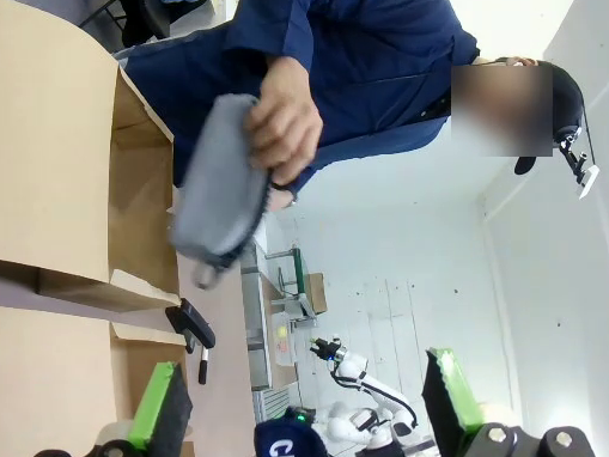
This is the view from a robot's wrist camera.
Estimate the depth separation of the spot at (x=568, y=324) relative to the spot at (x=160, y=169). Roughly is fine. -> about 6 ft
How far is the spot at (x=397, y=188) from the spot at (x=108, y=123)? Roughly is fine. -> about 11 ft
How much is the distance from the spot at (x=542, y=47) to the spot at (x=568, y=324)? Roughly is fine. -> about 6 ft
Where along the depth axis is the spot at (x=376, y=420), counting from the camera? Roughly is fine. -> about 2 ft
